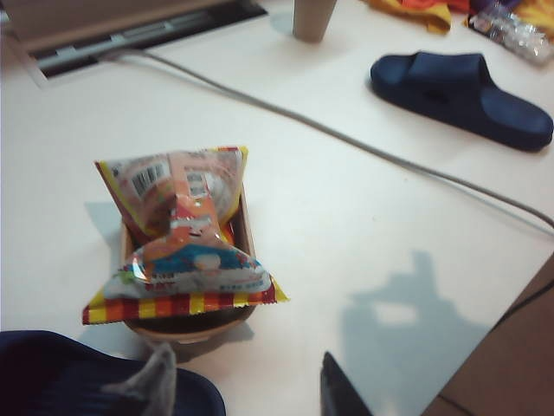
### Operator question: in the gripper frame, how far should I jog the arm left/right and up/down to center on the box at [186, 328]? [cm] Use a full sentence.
The sideways and vertical offset from the gripper's axis to the box at [186, 328] is 7 cm to the left and 15 cm down.

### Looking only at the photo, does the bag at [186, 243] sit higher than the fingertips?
Yes.

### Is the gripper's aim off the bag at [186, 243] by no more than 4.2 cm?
No

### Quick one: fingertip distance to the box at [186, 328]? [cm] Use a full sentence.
The straight-line distance between the gripper tips and the box at [186, 328] is 23 cm.

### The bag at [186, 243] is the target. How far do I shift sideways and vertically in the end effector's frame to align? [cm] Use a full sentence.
The alignment correction needed for the bag at [186, 243] in the tool frame is 6 cm to the left and 8 cm down.

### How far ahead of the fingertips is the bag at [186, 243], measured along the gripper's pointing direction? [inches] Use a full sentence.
The gripper's remaining advance to be level with the bag at [186, 243] is 7 in.

